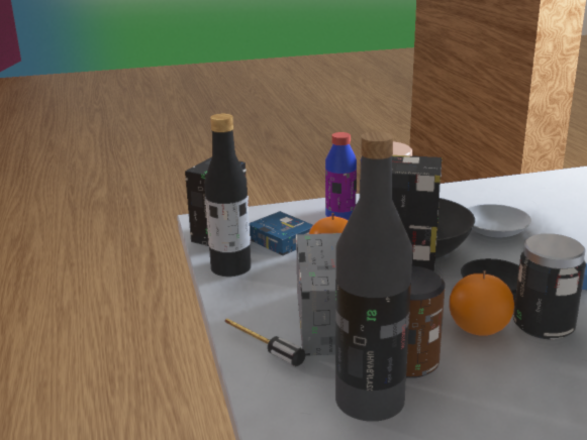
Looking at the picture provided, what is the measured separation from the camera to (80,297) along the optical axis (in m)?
2.355

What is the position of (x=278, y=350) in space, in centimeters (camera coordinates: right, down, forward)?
(-1.8, 15.4, 86.6)

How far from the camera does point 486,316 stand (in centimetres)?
87.5

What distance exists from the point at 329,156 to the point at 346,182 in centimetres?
4.9

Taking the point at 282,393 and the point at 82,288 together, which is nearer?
the point at 282,393

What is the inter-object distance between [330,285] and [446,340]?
0.169 meters

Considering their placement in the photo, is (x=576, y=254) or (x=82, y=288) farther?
(x=82, y=288)

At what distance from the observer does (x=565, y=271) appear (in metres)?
0.860

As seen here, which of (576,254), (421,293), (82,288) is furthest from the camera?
(82,288)

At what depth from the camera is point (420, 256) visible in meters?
0.913

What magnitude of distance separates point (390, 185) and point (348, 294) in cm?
11.6

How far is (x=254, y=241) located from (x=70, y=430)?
0.906 meters

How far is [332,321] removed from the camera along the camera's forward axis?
33.97 inches

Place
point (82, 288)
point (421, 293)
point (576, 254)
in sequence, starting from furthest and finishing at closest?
point (82, 288)
point (576, 254)
point (421, 293)

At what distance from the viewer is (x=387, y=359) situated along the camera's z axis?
0.742m

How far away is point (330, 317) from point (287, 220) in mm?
337

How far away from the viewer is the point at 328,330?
0.868 m

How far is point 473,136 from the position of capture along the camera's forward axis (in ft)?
8.670

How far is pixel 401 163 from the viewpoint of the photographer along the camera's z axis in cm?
90.4

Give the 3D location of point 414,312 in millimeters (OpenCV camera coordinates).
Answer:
(132, 100, 797)

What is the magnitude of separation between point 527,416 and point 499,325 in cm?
13.6

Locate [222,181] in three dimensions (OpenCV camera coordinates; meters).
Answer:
(-0.097, -0.053, 1.008)
